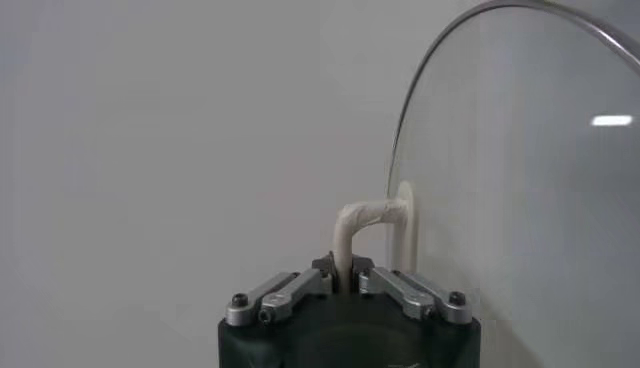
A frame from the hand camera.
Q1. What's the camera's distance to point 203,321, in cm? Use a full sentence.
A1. The depth at point 203,321 is 59.9cm.

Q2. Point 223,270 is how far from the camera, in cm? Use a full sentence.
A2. From the lens, point 223,270 is about 58.5cm away.

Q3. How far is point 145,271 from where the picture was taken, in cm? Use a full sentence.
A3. Measured from the camera, point 145,271 is 59.1cm away.

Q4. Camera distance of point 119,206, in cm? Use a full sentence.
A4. The z-distance from the camera to point 119,206 is 57.8cm.

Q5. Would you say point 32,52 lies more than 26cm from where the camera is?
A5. yes

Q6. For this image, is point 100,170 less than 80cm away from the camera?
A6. yes

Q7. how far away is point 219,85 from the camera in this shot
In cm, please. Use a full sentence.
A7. The estimated depth of point 219,85 from the camera is 54.2cm.

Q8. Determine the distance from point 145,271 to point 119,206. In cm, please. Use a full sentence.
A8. Measured in 3D, the distance from point 145,271 to point 119,206 is 12.5cm.

